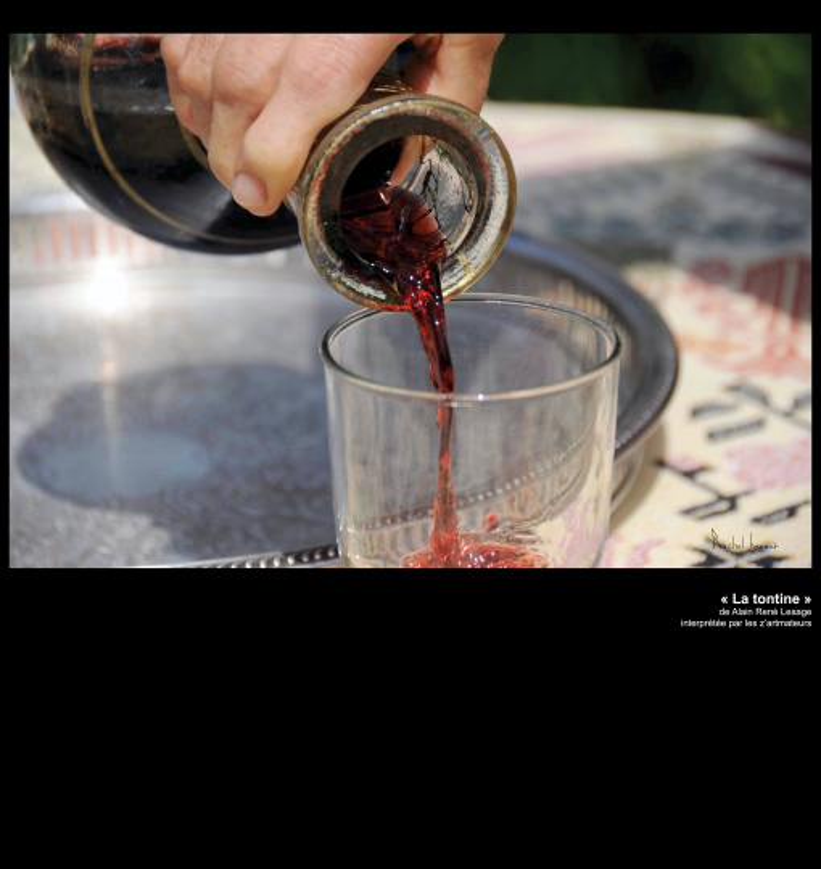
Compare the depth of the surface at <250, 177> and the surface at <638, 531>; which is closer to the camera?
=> The surface at <250, 177> is closest.
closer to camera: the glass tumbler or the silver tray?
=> The glass tumbler.
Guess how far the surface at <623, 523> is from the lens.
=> The surface at <623, 523> sits about 54.6 cm away.
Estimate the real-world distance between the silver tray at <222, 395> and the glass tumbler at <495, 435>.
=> Just about 27.1 cm.
